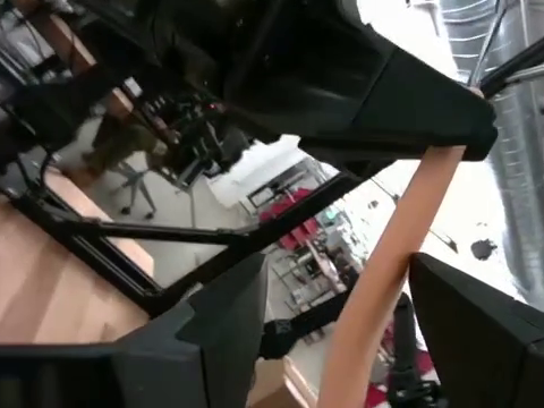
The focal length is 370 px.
The depth of point (95, 229) is 0.64 m.
From the camera, point (93, 190) is more distant than point (448, 125) by 2.50 m.
Seen from the camera, of point (458, 52) and point (147, 116) the further one is point (458, 52).
Along the camera's viewing axis, point (214, 31) is 0.14 m out.
Along the camera's viewing axis, point (513, 156) is 2.95 m out.
